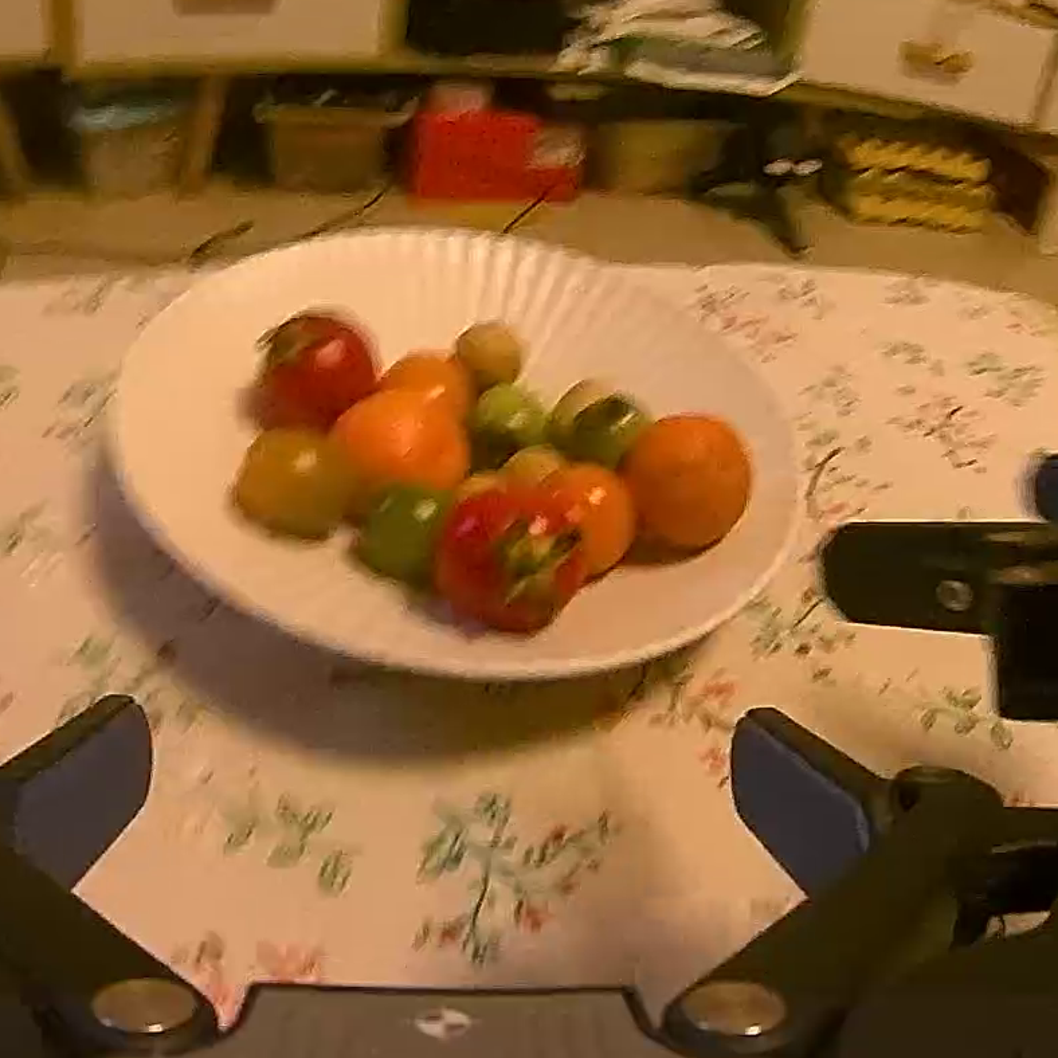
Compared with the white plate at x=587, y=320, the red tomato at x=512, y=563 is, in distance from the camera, closer.
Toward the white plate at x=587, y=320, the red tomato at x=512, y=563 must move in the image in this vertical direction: up.
